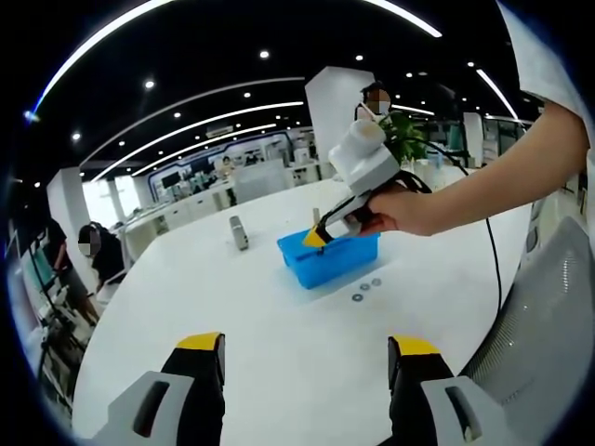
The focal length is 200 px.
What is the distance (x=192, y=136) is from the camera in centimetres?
399.5

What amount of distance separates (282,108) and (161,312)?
17.000ft

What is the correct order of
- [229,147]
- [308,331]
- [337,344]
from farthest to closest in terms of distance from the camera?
[229,147]
[308,331]
[337,344]

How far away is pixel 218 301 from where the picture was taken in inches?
12.96

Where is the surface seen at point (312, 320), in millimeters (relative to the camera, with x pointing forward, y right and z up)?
(261, 8, -114)

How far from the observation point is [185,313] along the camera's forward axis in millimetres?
307

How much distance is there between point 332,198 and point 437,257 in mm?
537

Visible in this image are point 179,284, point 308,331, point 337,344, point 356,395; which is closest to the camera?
point 356,395

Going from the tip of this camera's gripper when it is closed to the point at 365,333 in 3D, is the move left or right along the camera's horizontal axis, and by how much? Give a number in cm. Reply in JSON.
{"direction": "right", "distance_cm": 7.1}

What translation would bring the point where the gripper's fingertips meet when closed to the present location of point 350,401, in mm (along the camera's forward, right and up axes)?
(28, 39, -105)

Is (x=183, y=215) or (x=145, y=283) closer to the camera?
(x=145, y=283)

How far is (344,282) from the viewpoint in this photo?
12.65 inches

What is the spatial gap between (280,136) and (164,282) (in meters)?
4.956

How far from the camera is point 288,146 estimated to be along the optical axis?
4504 mm

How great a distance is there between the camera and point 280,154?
14.771 feet

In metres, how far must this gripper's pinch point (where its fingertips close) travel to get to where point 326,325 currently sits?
0.145

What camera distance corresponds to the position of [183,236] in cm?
74.7

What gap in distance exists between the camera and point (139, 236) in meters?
2.299

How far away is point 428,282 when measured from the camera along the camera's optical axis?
268 mm

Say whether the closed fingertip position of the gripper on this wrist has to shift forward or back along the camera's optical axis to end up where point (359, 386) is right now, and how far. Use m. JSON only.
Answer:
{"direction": "forward", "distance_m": 0.042}

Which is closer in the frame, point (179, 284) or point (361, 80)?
point (179, 284)

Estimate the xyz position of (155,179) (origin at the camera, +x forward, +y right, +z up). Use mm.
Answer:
(4130, -4324, 1712)

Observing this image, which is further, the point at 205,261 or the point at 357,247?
the point at 205,261

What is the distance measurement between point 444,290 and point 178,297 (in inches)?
20.36

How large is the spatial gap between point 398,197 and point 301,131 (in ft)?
16.117

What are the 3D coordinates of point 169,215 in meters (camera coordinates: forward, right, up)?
(2.164, -1.874, 0.337)

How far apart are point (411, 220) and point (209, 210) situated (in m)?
2.662
